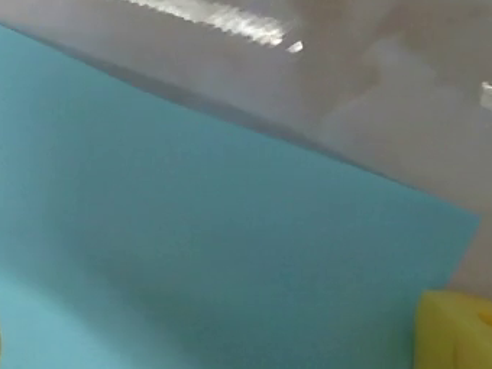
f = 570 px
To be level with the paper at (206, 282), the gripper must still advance 1.0 centimetres.
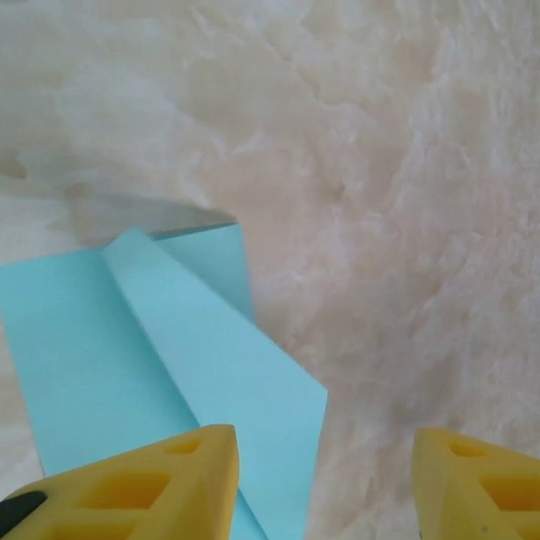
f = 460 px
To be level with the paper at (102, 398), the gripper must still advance 6.3 centimetres.
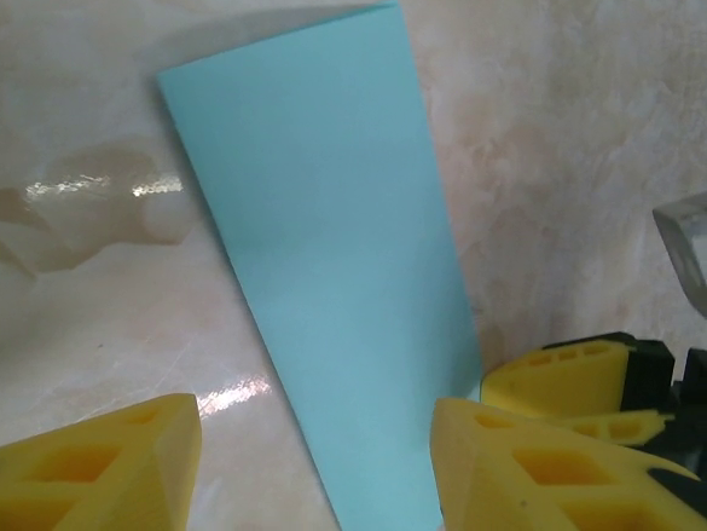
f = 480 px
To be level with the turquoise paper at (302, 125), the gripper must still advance 7.6 centimetres.
